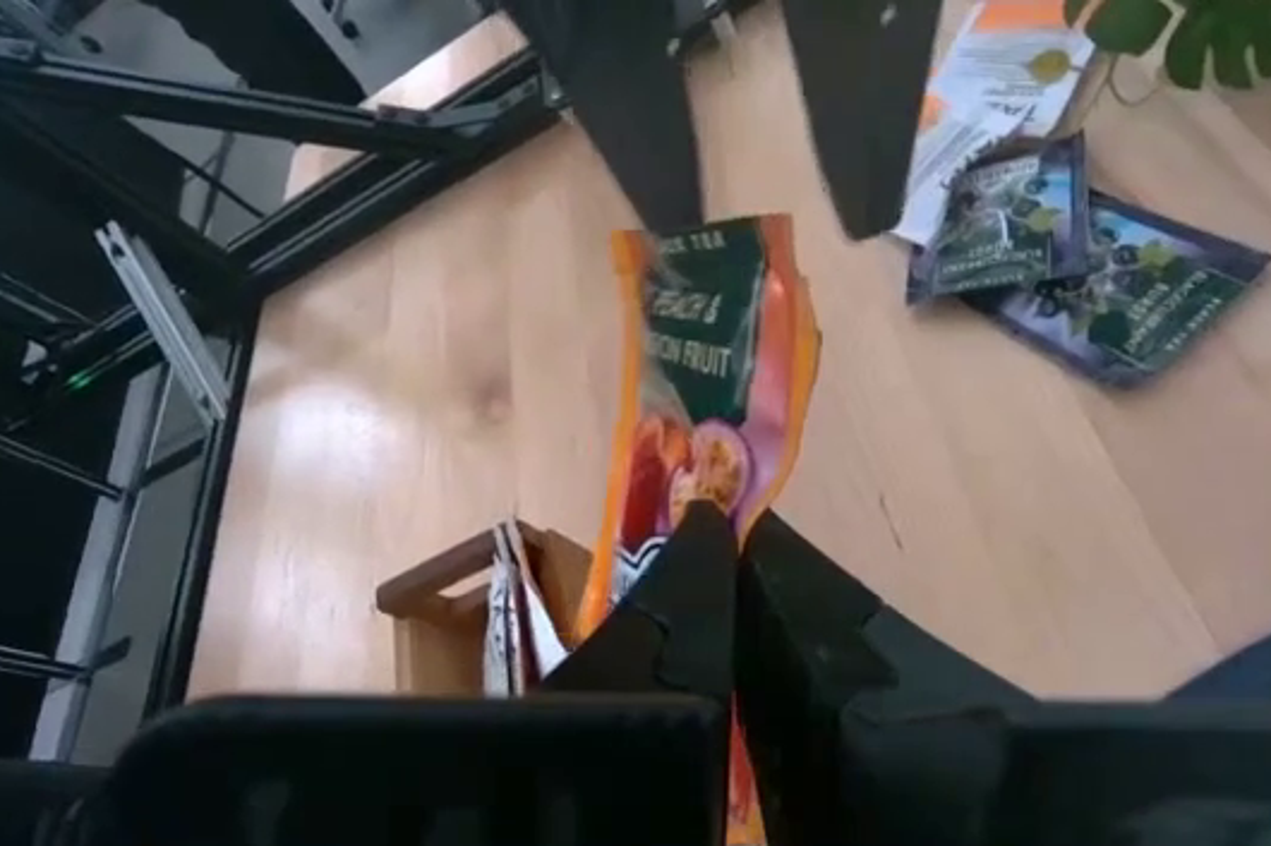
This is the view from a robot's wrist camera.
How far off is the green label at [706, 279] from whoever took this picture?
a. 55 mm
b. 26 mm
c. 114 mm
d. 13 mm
c
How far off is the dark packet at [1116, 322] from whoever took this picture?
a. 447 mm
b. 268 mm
b
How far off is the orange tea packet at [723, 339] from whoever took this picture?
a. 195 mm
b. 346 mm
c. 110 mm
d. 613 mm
c
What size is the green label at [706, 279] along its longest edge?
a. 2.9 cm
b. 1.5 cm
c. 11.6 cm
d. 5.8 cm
a
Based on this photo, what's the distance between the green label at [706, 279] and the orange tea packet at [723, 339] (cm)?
1.0 cm
